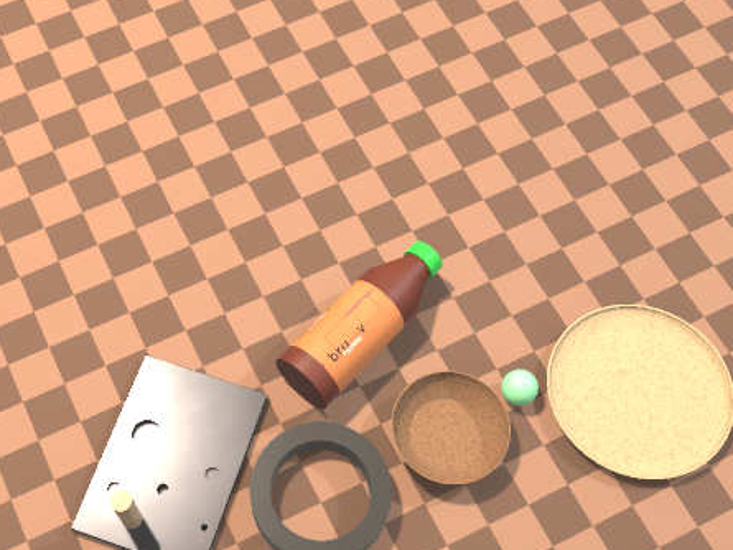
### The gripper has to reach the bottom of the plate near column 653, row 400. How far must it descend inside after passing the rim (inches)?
Approx. 0.3 inches.

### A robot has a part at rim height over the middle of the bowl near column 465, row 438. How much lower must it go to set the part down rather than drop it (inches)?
Approx. 0.8 inches.

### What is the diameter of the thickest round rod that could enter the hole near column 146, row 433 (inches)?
Approx. 0.9 inches.

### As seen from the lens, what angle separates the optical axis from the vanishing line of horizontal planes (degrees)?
Approx. 63°.

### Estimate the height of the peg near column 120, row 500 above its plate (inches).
Approx. 2.2 inches.

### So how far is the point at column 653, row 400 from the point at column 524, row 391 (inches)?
Approx. 4.3 inches.

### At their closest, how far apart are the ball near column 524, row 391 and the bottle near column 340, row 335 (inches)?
Approx. 3.4 inches.

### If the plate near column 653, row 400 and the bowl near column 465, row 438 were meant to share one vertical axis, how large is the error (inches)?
Approx. 6.2 inches.

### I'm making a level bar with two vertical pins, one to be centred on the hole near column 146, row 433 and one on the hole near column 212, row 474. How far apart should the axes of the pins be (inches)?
Approx. 2.4 inches.

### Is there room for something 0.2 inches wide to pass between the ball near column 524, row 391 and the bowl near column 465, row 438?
Yep.

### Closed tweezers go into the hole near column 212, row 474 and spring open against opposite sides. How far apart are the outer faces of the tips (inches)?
Approx. 0.5 inches.

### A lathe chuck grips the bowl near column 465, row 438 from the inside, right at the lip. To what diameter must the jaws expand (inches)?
Approx. 3.5 inches.

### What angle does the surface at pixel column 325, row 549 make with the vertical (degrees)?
Approx. 89°.

